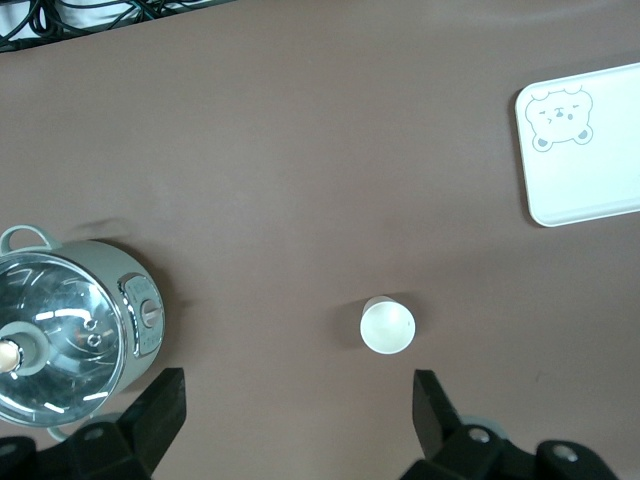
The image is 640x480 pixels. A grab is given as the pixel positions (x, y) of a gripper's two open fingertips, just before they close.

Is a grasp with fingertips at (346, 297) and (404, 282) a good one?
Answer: No

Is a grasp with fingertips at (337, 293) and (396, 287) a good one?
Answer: No

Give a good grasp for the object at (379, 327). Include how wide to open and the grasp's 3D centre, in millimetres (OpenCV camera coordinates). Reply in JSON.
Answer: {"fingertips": [[357, 334], [413, 310]], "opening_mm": 90, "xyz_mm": [92, 115, 573]}

